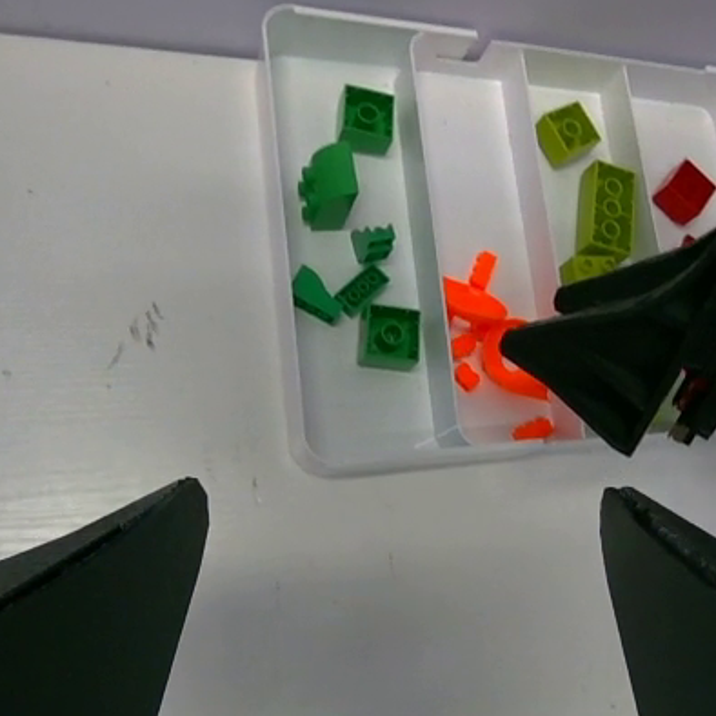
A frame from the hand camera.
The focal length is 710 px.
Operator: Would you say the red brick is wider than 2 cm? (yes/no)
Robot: yes
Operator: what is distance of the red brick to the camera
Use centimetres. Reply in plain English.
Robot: Roughly 49.8 cm from the viewpoint.
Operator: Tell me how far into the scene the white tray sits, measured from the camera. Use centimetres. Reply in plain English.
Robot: Its depth is about 40.2 cm.
